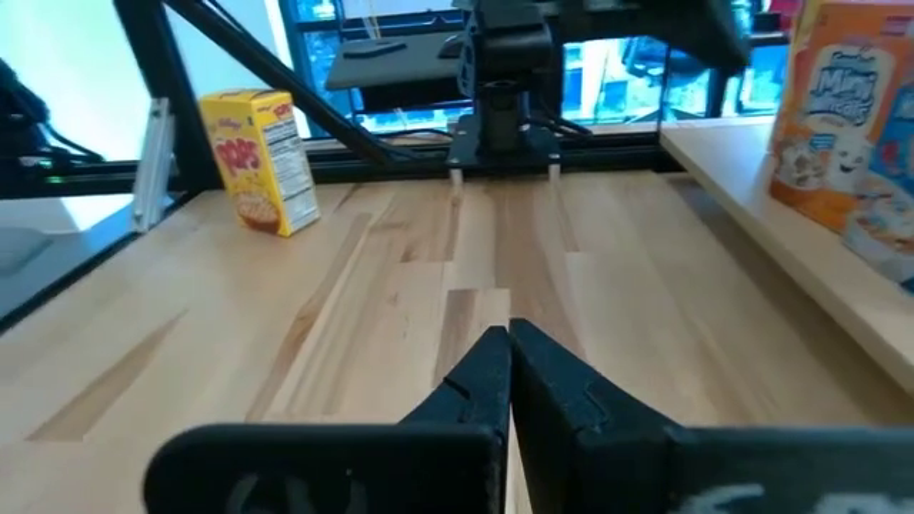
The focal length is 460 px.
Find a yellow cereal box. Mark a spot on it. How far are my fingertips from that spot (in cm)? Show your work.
Where the fingertips would meet: pixel (509, 336), depth ≈ 10.9 cm
Yellow cereal box: pixel (259, 147), depth ≈ 38.6 cm
Ahead = object depth − fingertip depth = 38.6 − 10.9 = 27.7 cm
Right of the fingertips ≈ -18.3 cm
Down from the fingertips ≈ -11.1 cm
Straight-line distance = √(ahead² + right² + down²) = √(27.7² + (-18.3)² + (-11.1)²) = 35.0 cm
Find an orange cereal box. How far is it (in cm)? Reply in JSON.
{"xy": [851, 49], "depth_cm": 25.3}
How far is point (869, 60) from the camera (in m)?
0.241
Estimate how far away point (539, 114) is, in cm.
54.5
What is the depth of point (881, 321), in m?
0.209
